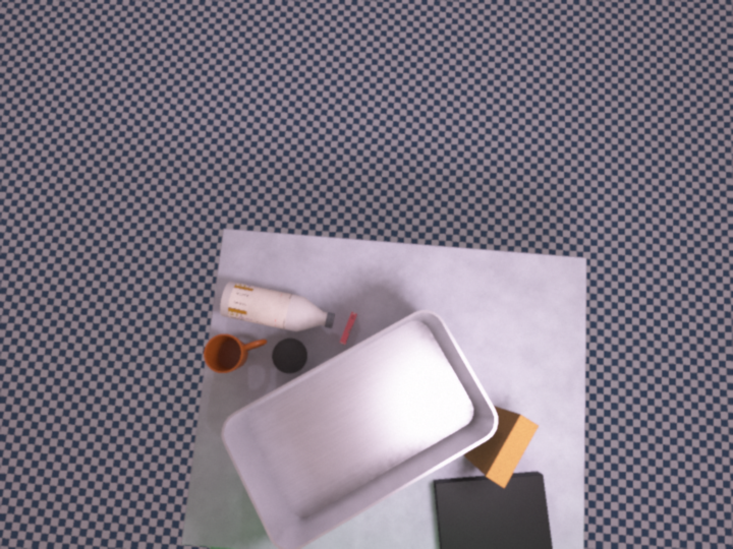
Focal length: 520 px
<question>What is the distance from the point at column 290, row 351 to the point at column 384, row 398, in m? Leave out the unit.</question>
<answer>0.203</answer>
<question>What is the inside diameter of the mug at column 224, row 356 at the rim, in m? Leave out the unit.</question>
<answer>0.065</answer>
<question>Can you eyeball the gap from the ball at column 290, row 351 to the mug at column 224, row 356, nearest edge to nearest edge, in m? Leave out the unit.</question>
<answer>0.017</answer>
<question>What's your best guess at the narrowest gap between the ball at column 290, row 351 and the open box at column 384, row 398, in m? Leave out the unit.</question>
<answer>0.015</answer>
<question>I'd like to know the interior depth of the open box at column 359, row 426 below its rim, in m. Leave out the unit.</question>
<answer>0.168</answer>
